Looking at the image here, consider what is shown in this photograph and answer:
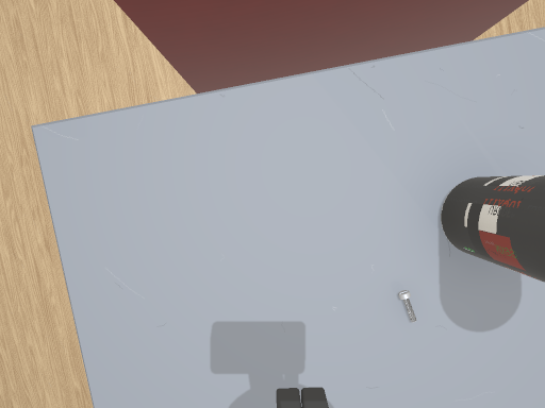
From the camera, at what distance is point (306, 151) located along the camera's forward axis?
25.7cm

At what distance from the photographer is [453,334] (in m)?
0.263

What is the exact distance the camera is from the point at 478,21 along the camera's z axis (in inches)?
34.38

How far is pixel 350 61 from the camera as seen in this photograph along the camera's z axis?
3.277 feet

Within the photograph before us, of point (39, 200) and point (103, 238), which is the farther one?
point (39, 200)

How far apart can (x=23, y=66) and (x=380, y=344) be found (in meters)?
1.228

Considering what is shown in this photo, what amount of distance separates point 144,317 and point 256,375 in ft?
0.291

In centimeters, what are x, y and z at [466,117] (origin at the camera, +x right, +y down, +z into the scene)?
(13.1, -5.9, 25.4)

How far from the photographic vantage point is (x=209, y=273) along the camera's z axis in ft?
0.860

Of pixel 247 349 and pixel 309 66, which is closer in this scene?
pixel 247 349

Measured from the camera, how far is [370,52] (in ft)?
3.139

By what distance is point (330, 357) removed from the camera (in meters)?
0.265

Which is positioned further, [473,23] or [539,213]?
[473,23]

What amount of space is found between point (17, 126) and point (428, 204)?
1.197 meters

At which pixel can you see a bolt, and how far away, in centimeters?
(407, 302), 25.6 centimeters

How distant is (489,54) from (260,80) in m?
0.823

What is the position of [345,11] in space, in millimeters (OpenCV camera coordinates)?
(131, -347, 677)

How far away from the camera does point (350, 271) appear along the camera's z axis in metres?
0.261
